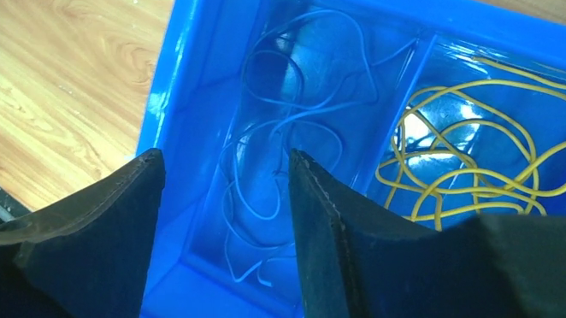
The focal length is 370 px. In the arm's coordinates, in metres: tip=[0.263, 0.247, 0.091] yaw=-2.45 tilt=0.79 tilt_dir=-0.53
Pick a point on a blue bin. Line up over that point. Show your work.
Blue bin: at (304, 36)
Spot straight below the gripper: (268, 127)
Offset right in the picture: about 0.020 m
Offset up in the picture: about 0.051 m
Picture right, in the arm's axes = (cos(yaw), sin(yaw)) = (cos(-2.45), sin(-2.45)) = (-0.770, -0.638)
Picture up, in the arm's axes = (-sin(yaw), cos(yaw)) = (0.638, -0.770)
Move = offset right * picture right + offset up * picture up = 0.020 * (-0.770, -0.638) + 0.051 * (0.638, -0.770) = (0.017, -0.052) m
New position = tip + move = (0.263, 0.247) + (0.017, -0.052) = (0.280, 0.195) m
Distance to move = sqrt(0.017^2 + (-0.052)^2) = 0.055 m
Lined up to begin with (within 0.02 m)? 0.055 >= 0.02, so no
